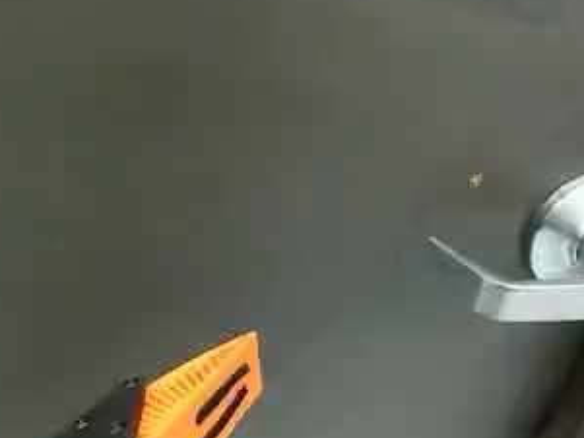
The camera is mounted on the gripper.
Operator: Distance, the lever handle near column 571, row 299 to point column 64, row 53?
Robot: about 9.6 inches
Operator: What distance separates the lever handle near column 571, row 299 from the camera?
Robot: about 8.2 inches
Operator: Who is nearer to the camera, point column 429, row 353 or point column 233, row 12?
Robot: point column 233, row 12
